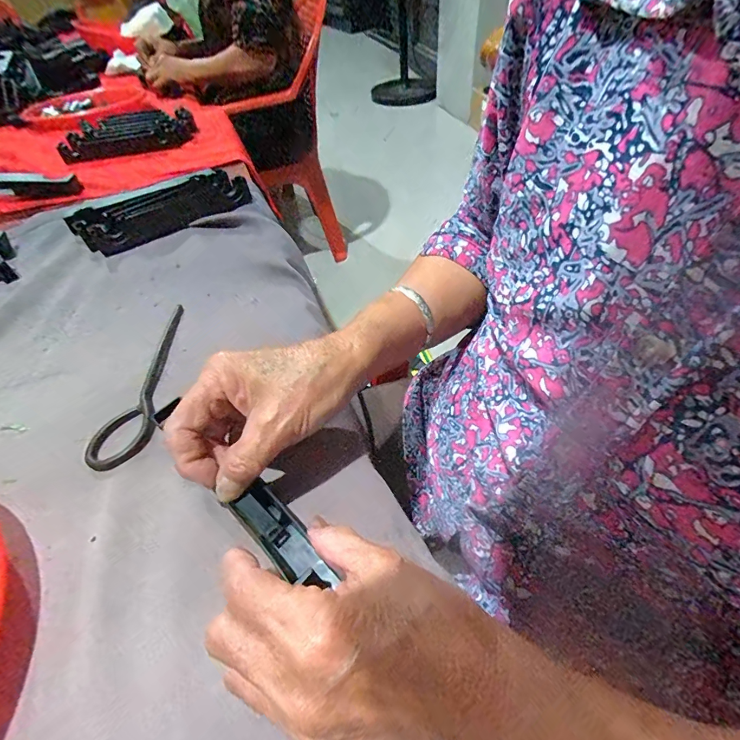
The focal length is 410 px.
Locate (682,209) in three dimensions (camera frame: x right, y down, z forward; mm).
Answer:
(109, -56, 142)

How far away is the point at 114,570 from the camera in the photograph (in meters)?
0.245

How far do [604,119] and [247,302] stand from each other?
1.079 feet

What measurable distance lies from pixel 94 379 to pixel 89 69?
130.7 centimetres

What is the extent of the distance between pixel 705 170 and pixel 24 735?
14.68 inches

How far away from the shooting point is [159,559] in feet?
0.808

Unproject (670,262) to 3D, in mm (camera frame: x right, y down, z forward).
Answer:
(110, -39, 149)

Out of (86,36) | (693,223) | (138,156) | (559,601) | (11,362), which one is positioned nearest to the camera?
(693,223)

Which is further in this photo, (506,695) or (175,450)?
(175,450)

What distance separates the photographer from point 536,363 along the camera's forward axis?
0.228 meters

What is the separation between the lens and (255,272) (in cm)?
43.8

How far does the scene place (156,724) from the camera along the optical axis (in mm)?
193

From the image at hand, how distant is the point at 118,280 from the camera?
45.5 centimetres

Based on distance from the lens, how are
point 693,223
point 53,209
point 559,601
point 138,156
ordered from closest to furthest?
point 693,223
point 559,601
point 53,209
point 138,156

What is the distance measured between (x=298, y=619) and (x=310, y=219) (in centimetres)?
174.0

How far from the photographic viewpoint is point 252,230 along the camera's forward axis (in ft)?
1.605

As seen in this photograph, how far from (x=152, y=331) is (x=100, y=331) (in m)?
0.052

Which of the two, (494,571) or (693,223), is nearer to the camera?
(693,223)

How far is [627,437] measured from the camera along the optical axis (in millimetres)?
182

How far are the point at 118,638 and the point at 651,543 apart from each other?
0.278 metres

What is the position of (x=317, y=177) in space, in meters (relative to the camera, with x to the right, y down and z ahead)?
(-0.168, -0.612, 1.297)

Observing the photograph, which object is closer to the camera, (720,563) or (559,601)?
(720,563)

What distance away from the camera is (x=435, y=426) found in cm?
35.6
